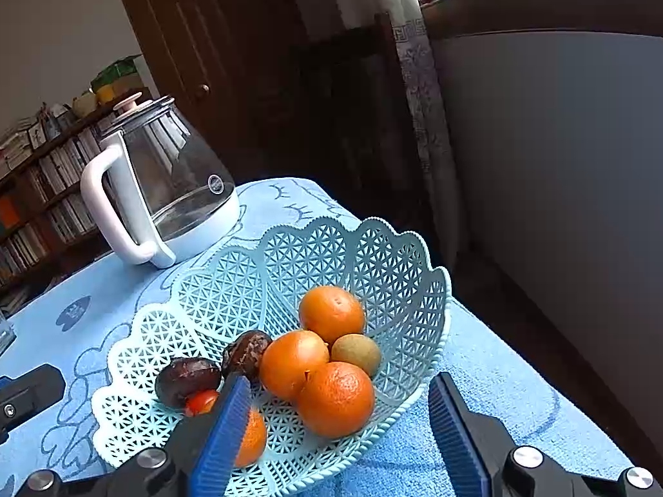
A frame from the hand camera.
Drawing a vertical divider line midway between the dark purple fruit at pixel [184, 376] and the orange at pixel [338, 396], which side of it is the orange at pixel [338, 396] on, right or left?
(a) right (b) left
a

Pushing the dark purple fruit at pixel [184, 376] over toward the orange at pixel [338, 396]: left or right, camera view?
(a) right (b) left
a

